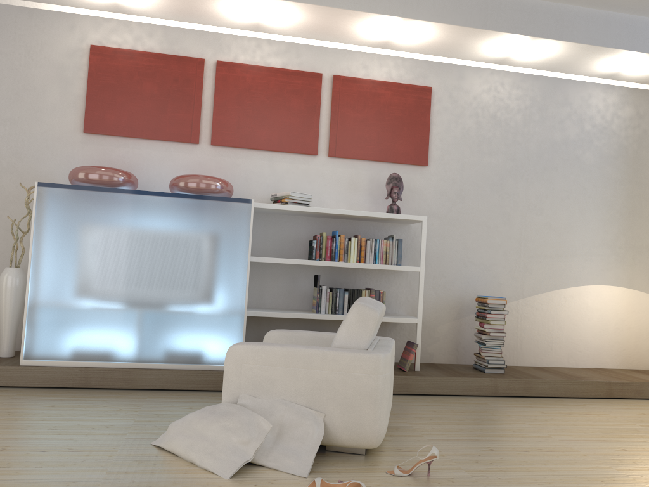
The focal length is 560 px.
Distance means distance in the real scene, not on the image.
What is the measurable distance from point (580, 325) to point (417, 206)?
7.05 feet

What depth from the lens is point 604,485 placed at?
113 inches

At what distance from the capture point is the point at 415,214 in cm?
557

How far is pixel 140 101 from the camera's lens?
509cm

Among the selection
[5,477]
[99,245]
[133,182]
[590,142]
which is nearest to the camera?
[5,477]

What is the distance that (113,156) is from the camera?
506 cm

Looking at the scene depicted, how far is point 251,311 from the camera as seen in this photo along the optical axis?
15.7 feet

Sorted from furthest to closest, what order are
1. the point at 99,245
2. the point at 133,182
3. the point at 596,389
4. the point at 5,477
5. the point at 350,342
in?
the point at 596,389
the point at 133,182
the point at 99,245
the point at 350,342
the point at 5,477

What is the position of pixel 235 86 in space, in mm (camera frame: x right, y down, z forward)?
(-832, -1466, 5252)

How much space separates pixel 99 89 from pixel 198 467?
3628mm

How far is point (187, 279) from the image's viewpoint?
448 cm

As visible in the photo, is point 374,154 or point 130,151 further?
point 374,154

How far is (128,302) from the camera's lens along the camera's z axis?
4.39 meters

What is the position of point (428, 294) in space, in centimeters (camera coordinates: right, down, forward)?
(103, 50, 556)

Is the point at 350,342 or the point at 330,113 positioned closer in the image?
the point at 350,342

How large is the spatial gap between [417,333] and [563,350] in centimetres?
183

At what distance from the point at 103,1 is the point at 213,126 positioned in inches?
55.1

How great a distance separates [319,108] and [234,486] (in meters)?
3.72

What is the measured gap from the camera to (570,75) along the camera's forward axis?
5.94 m

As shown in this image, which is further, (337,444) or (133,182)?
(133,182)

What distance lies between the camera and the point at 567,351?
229 inches

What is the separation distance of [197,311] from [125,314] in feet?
1.81

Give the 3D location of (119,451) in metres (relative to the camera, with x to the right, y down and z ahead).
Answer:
(-1.08, 1.09, 2.95)
